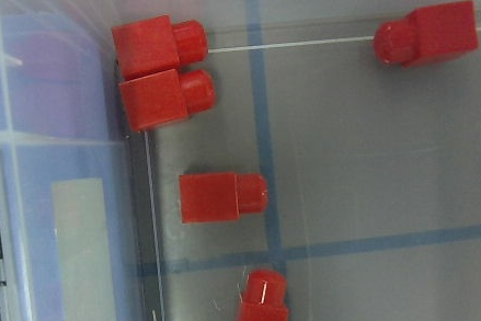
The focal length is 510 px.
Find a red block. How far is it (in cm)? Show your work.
Position in the image: (436, 34)
Edges: (420, 7), (430, 62)
Apparent size = sqrt((430 - 420)^2 + (62 - 7)^2) = 56 px
Real size ≈ 3.5 cm
Distance from the camera = focal length * real size / apparent size = 510 * 3.5 / 56 = 31.9 cm
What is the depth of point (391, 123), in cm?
35.6
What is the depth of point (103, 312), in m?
0.28
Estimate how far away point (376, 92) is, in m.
0.35
